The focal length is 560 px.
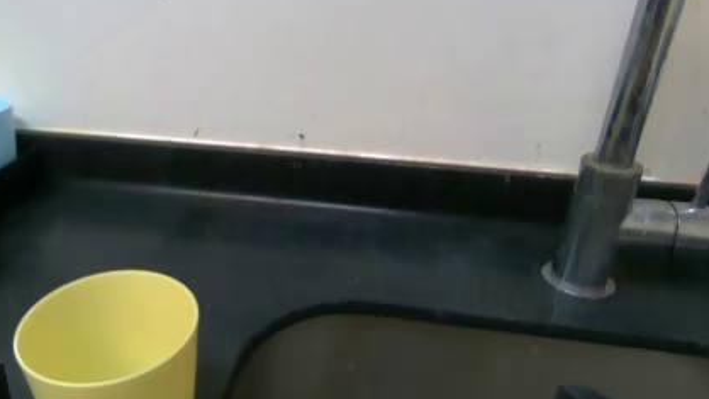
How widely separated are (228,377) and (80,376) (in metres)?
0.09

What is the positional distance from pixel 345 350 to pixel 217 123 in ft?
0.78

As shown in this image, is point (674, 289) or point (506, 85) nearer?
point (674, 289)

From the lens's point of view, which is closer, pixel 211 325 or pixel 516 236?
pixel 211 325

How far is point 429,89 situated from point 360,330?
210mm

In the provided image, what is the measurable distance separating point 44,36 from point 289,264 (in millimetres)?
312

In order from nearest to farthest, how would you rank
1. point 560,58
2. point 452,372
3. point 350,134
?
point 452,372
point 560,58
point 350,134

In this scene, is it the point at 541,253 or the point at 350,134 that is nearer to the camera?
the point at 541,253

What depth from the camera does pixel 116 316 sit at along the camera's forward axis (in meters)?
0.26

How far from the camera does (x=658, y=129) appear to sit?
481 mm

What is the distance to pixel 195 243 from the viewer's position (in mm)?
436

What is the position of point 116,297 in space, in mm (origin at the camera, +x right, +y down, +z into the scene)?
(-117, 48, 258)

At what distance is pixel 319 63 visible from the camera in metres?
0.47

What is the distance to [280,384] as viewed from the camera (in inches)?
14.49

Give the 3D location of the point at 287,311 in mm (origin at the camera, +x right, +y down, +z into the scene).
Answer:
(-46, 76, 372)

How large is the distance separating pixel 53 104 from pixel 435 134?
0.36 metres

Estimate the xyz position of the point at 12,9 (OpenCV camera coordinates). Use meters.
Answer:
(-0.311, -0.174, 0.469)

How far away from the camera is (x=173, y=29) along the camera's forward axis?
1.531 feet

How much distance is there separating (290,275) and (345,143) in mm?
146

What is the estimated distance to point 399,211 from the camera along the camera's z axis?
50.4 cm

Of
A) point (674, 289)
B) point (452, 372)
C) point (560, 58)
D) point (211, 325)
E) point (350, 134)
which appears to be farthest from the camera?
point (350, 134)

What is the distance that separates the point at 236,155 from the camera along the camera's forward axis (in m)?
0.50

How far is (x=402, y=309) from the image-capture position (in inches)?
15.16
